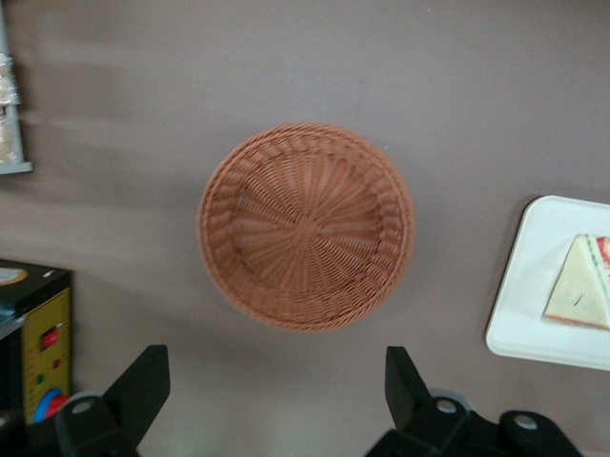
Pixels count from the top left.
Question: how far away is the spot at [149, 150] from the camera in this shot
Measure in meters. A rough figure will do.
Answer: 0.53 meters

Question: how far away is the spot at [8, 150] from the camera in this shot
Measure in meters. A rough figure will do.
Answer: 0.50 meters

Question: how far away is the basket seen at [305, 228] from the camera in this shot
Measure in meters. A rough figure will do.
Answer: 0.55 meters

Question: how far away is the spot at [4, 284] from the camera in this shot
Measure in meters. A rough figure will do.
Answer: 0.50 meters

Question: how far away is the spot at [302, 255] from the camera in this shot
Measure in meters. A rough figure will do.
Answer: 0.56 meters

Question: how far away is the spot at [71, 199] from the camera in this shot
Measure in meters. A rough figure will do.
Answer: 0.55 meters

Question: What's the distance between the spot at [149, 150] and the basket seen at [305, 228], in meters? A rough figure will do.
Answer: 0.25 meters

